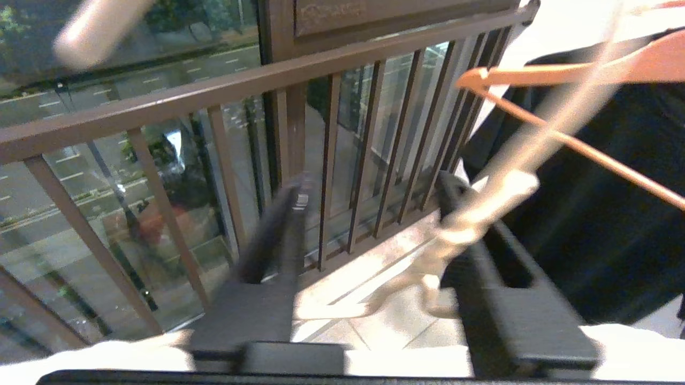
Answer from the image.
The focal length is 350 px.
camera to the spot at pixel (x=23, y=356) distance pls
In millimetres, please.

It's about 666 mm away.

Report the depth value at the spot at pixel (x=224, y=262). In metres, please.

The camera is 0.888 m from the spot at pixel (x=224, y=262).

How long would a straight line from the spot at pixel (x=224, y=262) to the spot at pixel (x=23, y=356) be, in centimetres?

About 40.9 cm apart.

